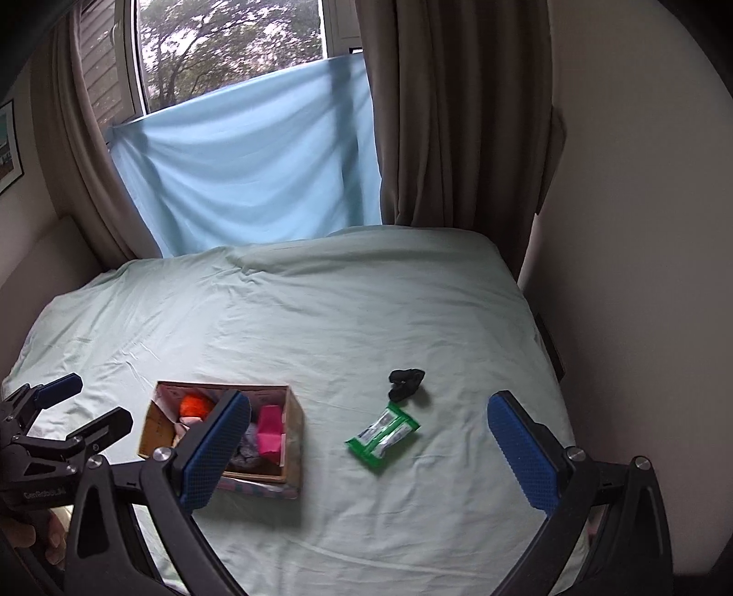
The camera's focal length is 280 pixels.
How far does the green tissue pack at 383,436 lie from the point of view of this shot?
[A] 443 mm [B] 950 mm [C] 206 mm [D] 2039 mm
Answer: [A]
Between the green tissue pack at 383,436 and the open cardboard box at 296,427, what's the distance?
[A] 84 mm [B] 150 mm
Answer: [B]
Quick one: depth of the open cardboard box at 296,427?
[A] 274 mm [B] 449 mm
Answer: [B]
Looking at this photo, what's the depth of the small black cloth at 406,382?
[A] 269 mm [B] 511 mm
Answer: [B]
Which is nearest the camera out of the light blue sheet at 257,165 and the point at 506,341?
[A] the light blue sheet at 257,165 [B] the point at 506,341
Answer: [B]
